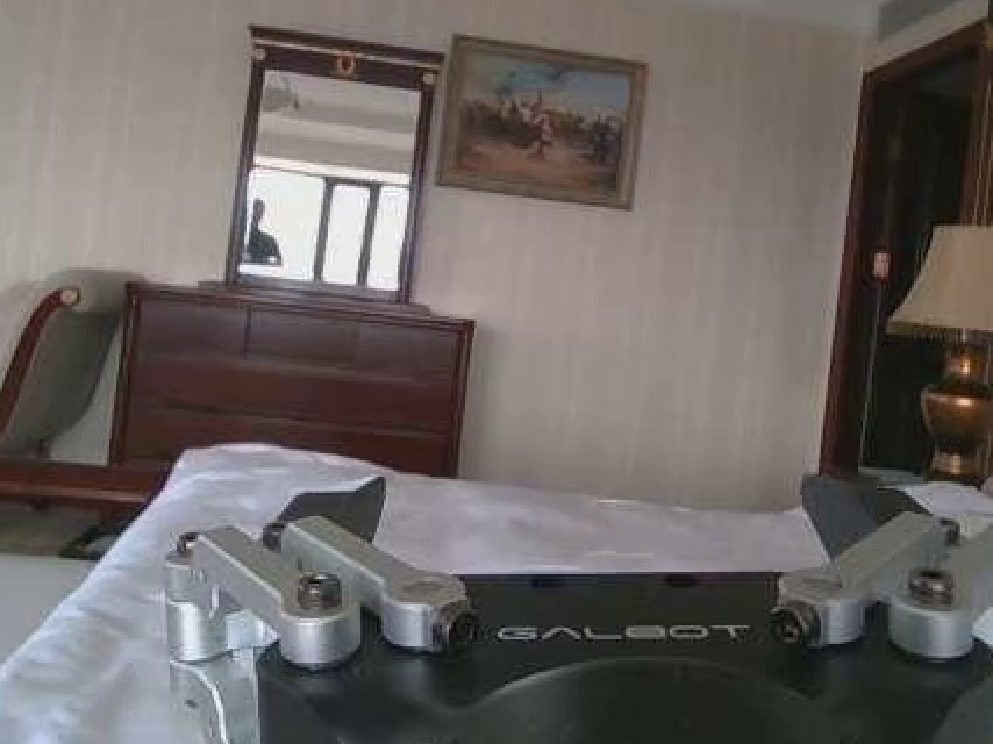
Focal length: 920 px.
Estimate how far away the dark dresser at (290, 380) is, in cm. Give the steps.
True size ≈ 113.2 cm
Edges: (119, 372), (462, 388)
Size in pixels = √((462 - 119)² + (388 - 372)²) = 343 px
Depth = focal length · true size / size in pixels = 920 · 113.2 / 343 = 303.6 cm
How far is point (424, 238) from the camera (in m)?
3.643
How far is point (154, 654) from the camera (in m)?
0.808
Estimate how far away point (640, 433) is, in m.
3.775
